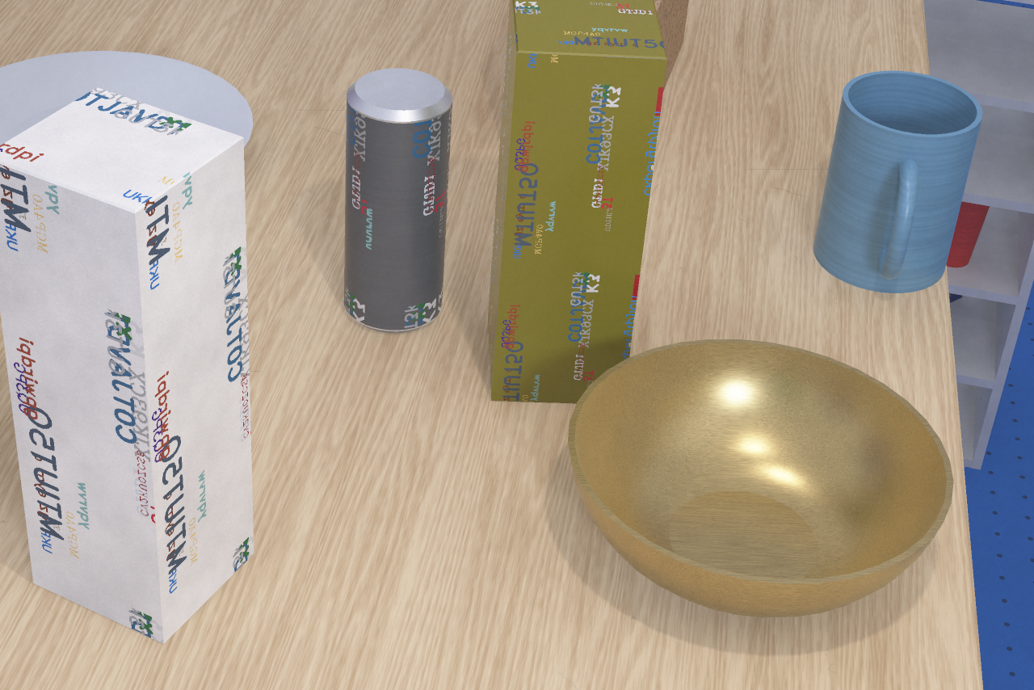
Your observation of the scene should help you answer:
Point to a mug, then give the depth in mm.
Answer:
(896, 180), 984 mm

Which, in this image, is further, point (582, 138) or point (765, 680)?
point (582, 138)

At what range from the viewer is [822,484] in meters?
0.865

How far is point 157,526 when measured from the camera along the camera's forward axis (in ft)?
2.388

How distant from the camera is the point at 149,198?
64.8 centimetres

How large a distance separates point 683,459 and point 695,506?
1.10 inches

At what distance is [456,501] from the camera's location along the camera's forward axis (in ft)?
2.801

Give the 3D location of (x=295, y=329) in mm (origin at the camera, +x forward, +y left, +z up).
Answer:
(958, 118, 8)

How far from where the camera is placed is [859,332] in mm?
991

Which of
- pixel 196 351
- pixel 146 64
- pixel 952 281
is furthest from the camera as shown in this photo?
pixel 952 281

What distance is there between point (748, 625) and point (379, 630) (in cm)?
16.3

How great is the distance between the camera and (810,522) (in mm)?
852

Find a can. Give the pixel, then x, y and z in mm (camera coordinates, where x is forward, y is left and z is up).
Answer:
[396, 198], at (908, 61, 74)

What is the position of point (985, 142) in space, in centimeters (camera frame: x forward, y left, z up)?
(226.2, -58.7, 25.4)

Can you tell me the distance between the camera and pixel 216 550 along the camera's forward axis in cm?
78.1

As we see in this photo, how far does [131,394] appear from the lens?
2.271 ft

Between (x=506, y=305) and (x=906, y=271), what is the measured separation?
0.263 metres

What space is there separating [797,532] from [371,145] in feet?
0.920

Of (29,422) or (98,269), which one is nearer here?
(98,269)
